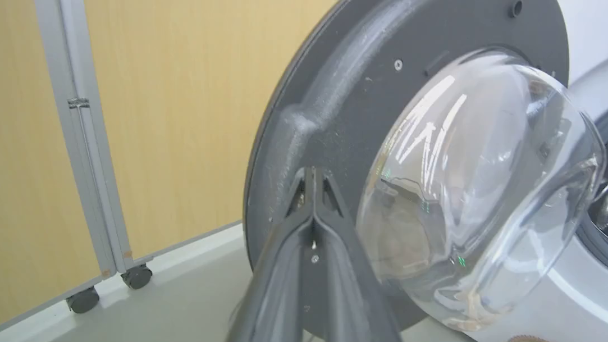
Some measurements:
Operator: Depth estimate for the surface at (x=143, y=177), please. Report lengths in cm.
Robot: 65.8 cm
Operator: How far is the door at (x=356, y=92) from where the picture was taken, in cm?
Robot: 18.7 cm
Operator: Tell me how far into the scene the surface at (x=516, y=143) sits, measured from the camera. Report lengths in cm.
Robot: 21.2 cm
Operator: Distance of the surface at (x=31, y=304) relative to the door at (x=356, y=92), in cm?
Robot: 79.3 cm
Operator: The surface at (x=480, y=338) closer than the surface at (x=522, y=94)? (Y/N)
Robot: N
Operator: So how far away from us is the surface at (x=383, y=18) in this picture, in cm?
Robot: 18.1 cm
